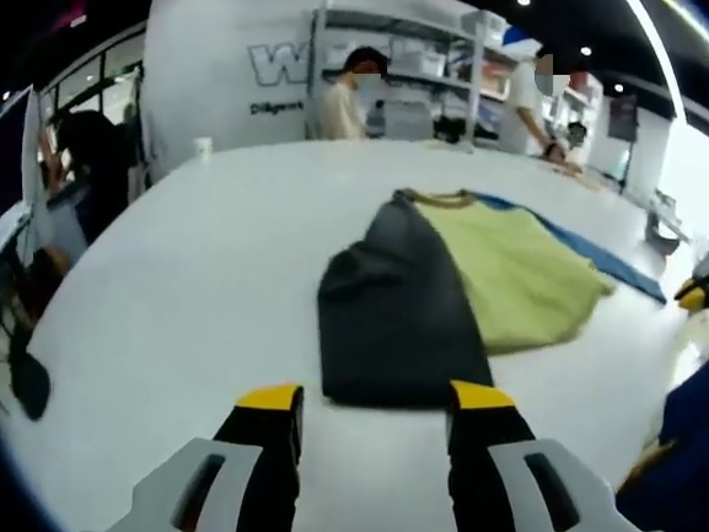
Question: So how far away from us is the point at [440, 374] in this picture?
Options: 149 mm | 69 mm | 101 mm
Answer: 149 mm

Question: Compare the depth of the point at [234, 129] and the point at [455, 188]; which is closer to the camera?
Options: the point at [455, 188] | the point at [234, 129]
Answer: the point at [455, 188]

Question: what's the real distance the point at [440, 374] to the point at [347, 324]
Options: 42 mm | 23 mm | 76 mm | 137 mm
Answer: 76 mm

Question: Estimate the real-world distance between the point at [290, 391] and the point at [181, 399].
Options: 71 mm | 107 mm | 162 mm
Answer: 107 mm

Question: Which of the two, the point at [347, 324] or the point at [290, 391], is further from the camera?
Options: the point at [290, 391] | the point at [347, 324]
Answer: the point at [347, 324]

Question: Give me the depth of the point at [181, 399].
Options: 134 mm | 75 mm
Answer: 134 mm

